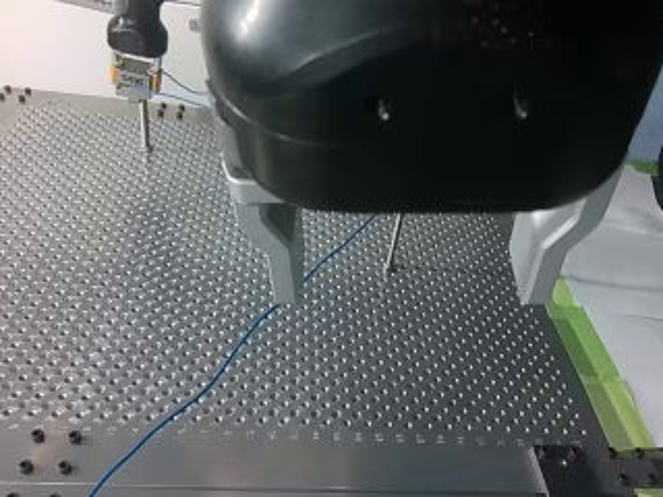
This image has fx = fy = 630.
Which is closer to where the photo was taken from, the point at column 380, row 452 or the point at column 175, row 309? the point at column 380, row 452
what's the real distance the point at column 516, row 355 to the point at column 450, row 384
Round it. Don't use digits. ten centimetres
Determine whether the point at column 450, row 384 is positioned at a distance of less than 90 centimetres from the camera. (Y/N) Y
